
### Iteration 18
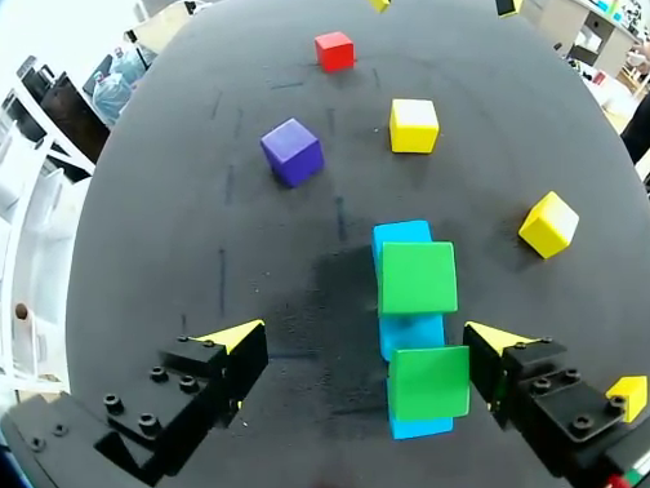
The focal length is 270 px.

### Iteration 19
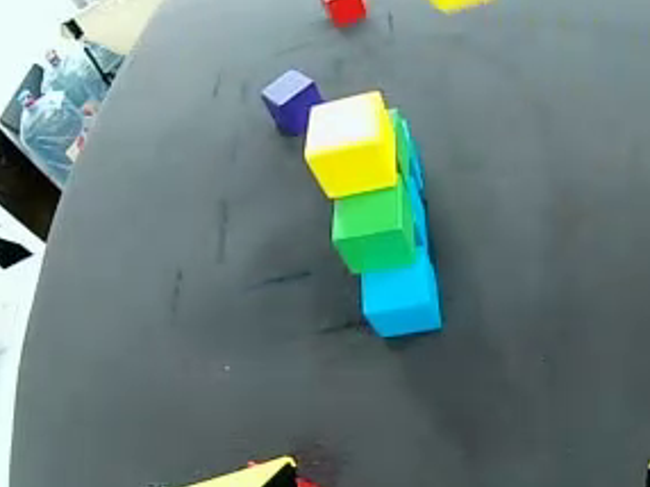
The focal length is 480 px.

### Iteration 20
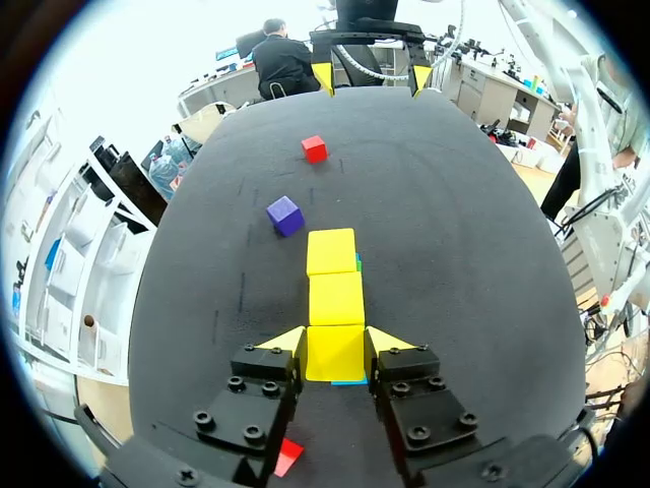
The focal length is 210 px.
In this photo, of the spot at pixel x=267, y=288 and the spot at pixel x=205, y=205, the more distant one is the spot at pixel x=205, y=205.
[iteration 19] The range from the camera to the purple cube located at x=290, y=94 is 12.5 inches.
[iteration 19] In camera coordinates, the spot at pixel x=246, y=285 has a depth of 11.0 inches.
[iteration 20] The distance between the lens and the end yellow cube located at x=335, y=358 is 3.8 inches.
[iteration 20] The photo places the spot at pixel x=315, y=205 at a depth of 10.7 inches.
